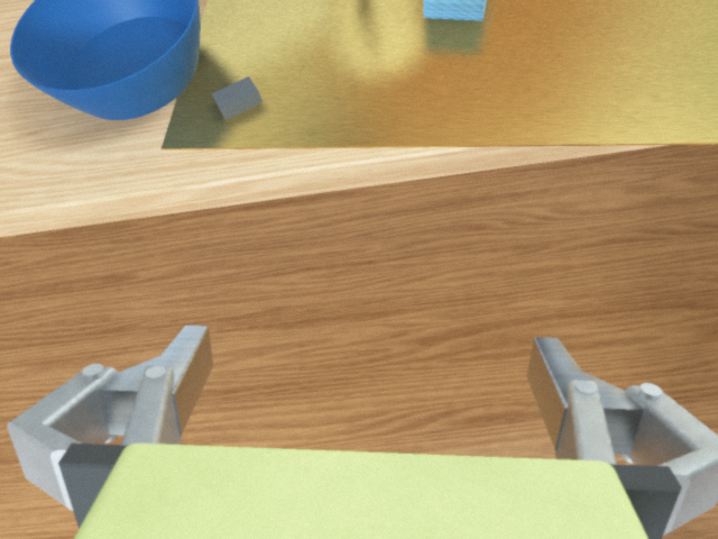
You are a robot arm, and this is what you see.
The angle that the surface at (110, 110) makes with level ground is 66 degrees.
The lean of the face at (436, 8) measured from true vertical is 0 degrees.
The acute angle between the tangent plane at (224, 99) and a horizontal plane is 1 degree.
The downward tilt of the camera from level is 62 degrees.
